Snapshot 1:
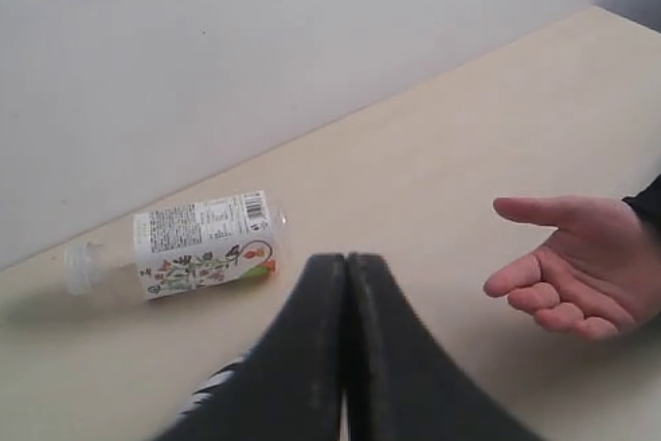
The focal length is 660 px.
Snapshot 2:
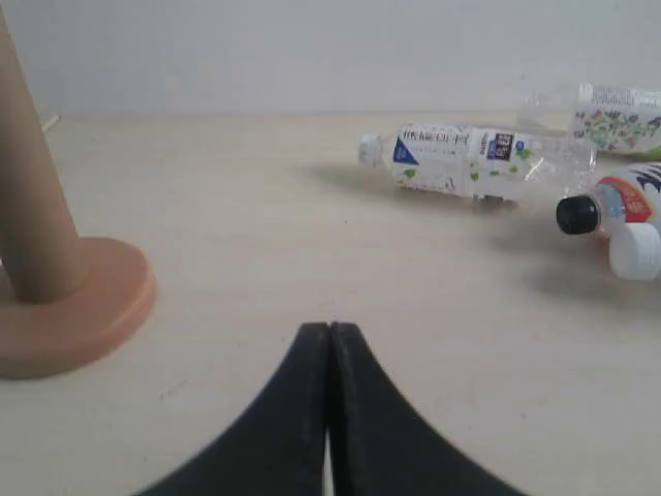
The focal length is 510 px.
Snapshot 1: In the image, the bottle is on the left.
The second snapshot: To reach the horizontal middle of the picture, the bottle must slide left.
